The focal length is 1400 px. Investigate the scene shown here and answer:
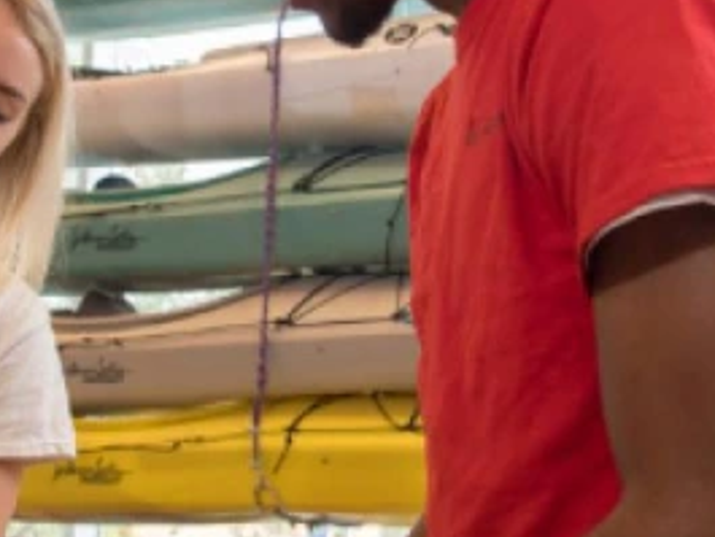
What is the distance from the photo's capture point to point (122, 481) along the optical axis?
2.19 m

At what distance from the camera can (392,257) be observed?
80.6 inches

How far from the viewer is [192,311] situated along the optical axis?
2210mm

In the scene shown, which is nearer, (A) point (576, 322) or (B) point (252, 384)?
(A) point (576, 322)

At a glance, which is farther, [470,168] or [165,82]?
[165,82]

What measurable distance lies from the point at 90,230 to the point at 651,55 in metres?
1.94

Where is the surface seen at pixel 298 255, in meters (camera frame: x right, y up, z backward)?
(-0.09, 0.02, -2.12)

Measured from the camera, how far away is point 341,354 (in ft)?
6.54

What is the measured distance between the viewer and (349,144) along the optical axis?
2210 millimetres

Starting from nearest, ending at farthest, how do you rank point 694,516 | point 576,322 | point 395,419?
point 694,516 < point 576,322 < point 395,419

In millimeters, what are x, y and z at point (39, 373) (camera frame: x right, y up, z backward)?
(-297, -98, -1308)

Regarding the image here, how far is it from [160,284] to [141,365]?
19 centimetres

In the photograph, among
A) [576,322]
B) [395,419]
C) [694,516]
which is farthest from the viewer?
[395,419]

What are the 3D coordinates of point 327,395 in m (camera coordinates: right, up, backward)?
(-0.04, -0.18, -2.07)

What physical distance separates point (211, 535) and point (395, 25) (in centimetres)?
144

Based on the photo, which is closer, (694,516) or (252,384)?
(694,516)

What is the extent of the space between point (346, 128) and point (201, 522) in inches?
25.7

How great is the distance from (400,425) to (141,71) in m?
0.83

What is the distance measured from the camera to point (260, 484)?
1991 millimetres

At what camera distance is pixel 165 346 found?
2.18 metres

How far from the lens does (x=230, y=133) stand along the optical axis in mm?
2276

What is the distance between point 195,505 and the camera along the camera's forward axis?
212 centimetres

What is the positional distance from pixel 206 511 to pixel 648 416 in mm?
1695
